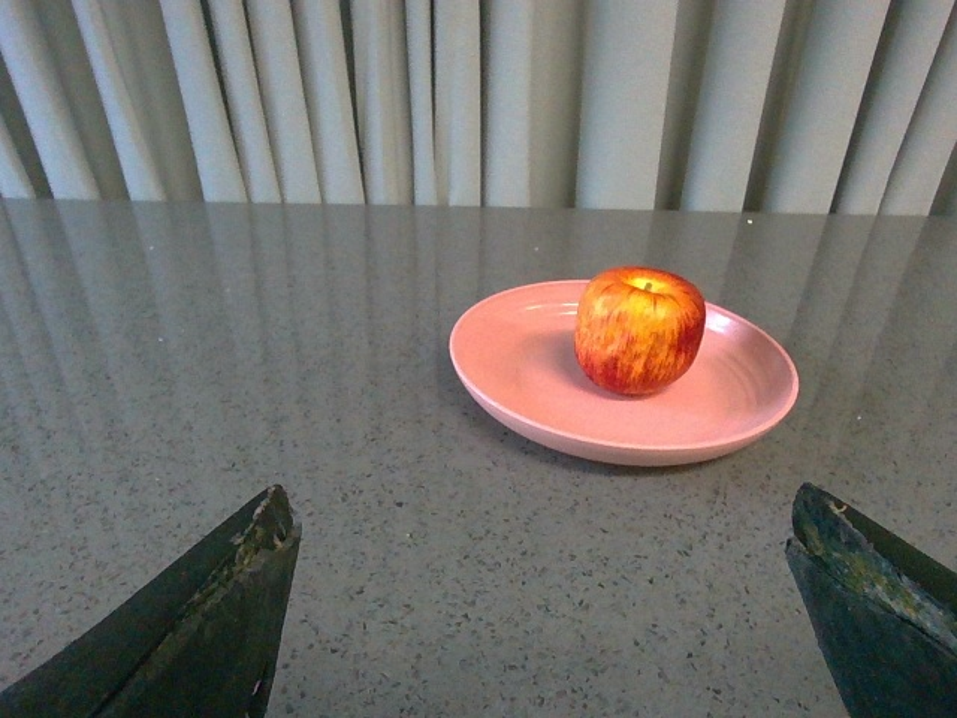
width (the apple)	7 cm
